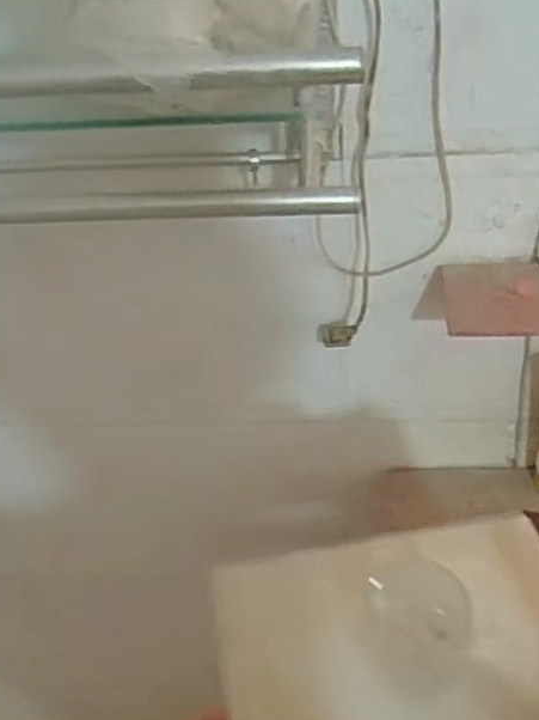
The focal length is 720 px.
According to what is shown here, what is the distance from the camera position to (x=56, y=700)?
140.4 cm

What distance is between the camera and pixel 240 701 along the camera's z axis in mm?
364

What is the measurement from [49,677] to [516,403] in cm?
108.4

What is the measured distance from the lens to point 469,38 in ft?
1.788

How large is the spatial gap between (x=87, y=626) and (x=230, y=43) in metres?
1.210

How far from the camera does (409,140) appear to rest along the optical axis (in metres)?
0.600

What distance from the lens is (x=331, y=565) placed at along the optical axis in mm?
413

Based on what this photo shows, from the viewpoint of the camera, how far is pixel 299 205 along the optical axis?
0.500m

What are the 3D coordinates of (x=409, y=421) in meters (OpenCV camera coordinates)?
(0.151, 0.067, 0.768)

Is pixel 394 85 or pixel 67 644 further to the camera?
pixel 67 644

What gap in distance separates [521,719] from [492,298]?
330 mm

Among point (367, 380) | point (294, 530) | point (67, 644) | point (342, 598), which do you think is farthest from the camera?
point (67, 644)

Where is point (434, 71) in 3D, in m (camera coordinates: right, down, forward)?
(0.128, -0.222, 0.559)

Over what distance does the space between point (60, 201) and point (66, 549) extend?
810mm

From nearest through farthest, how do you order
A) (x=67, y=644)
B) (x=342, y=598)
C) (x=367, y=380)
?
(x=342, y=598) < (x=367, y=380) < (x=67, y=644)

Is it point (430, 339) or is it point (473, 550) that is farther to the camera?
point (430, 339)

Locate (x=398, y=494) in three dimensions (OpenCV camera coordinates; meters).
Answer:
(0.148, 0.155, 0.814)

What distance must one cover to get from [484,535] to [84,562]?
1092mm

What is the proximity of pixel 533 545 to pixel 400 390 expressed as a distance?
1.101ft

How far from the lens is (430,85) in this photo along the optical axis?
566 millimetres

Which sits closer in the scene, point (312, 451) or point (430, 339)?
point (430, 339)

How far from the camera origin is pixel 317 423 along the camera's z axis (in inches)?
32.23

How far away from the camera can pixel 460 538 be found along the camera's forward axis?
1.379 feet
